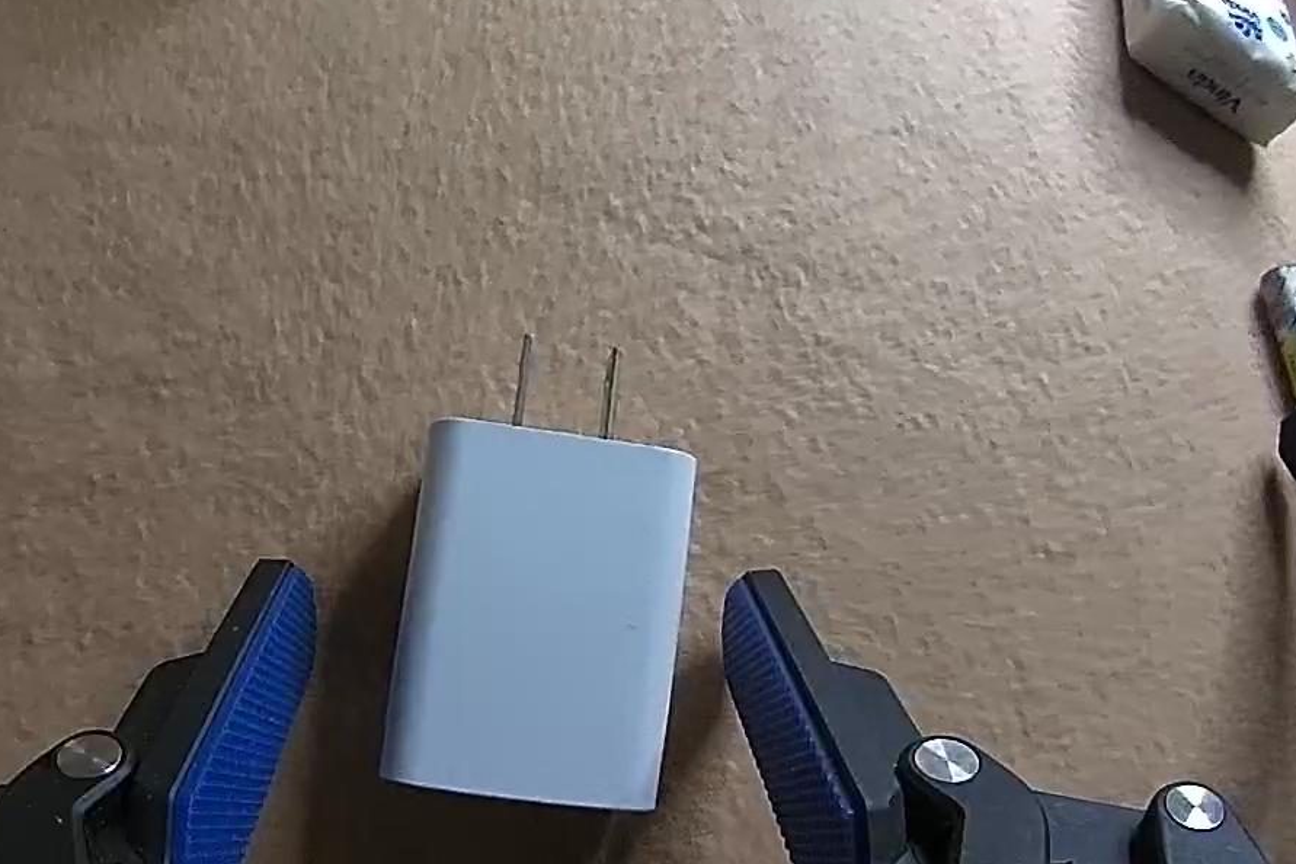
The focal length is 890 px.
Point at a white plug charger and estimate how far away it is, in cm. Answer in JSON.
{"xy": [541, 616], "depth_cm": 10.3}
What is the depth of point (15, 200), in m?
0.145
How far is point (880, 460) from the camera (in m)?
0.138
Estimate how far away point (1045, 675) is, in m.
0.125
